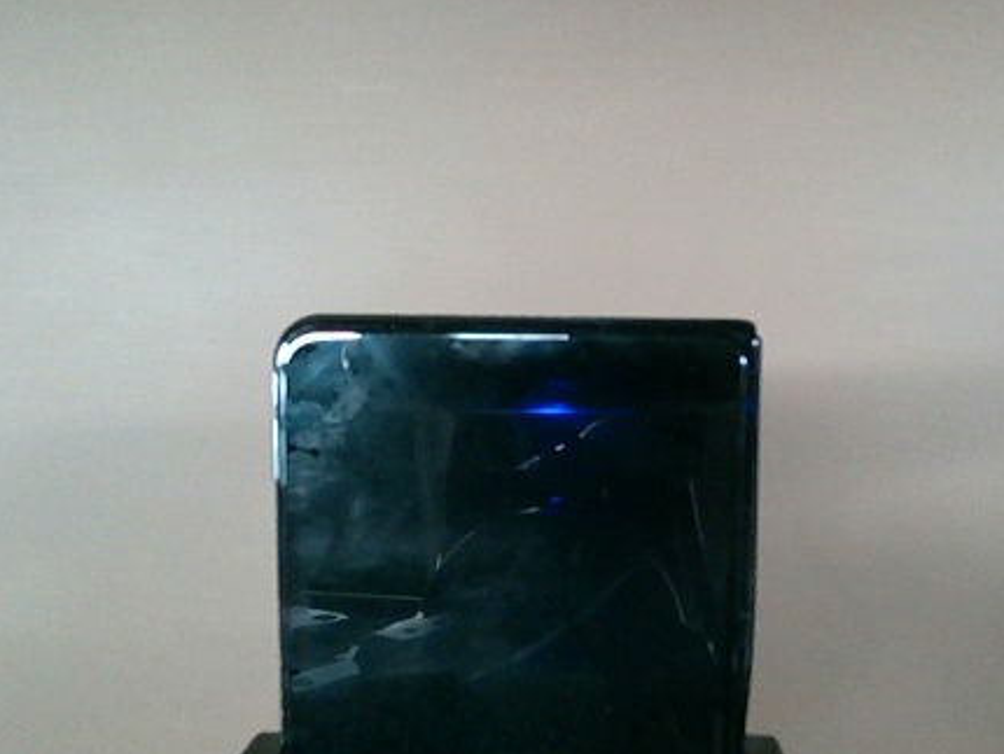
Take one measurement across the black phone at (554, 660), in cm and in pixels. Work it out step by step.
Real size ≈ 7.5 cm
Endpoints: (282, 657), (749, 663)
Apparent size = √((749 - 282)² + (663 - 657)²) = 467 px
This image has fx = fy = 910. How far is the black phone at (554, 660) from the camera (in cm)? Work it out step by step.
Depth = focal length · real size / apparent size = 910 · 7.5 / 467 = 14.6 cm
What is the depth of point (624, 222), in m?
0.305
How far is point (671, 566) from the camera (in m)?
0.143
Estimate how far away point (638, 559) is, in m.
0.143
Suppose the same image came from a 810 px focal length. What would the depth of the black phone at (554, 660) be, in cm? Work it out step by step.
Depth = focal length · real size / apparent size = 810 · 7.5 / 467 = 13.0 cm
